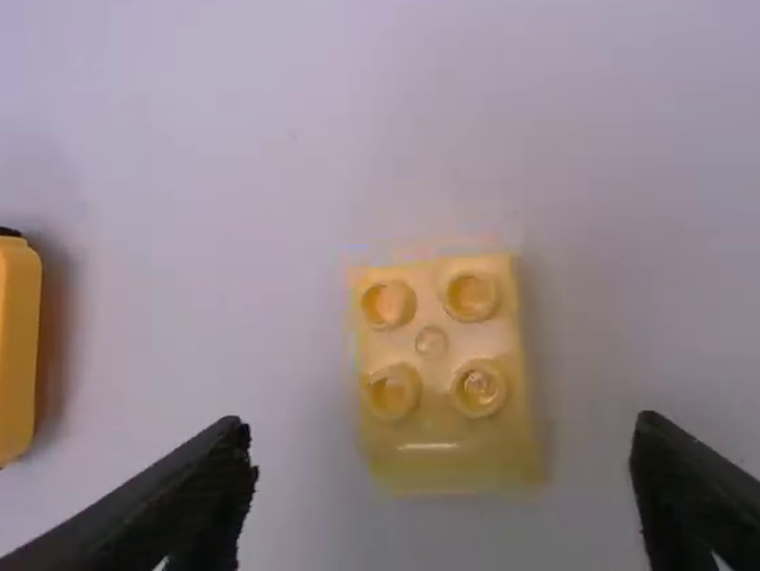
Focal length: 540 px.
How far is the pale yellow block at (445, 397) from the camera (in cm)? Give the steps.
True size ≈ 4.3 cm
Endpoints: (430, 259), (456, 491)
Apparent size = √((456 − 430)² + (491 − 259)²) = 233 px
Depth = focal length × true size ÷ apparent size = 540 × 4.3 ÷ 233 = 10.0 cm
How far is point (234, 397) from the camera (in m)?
0.128
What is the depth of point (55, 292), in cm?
14.2
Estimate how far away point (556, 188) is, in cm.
11.5
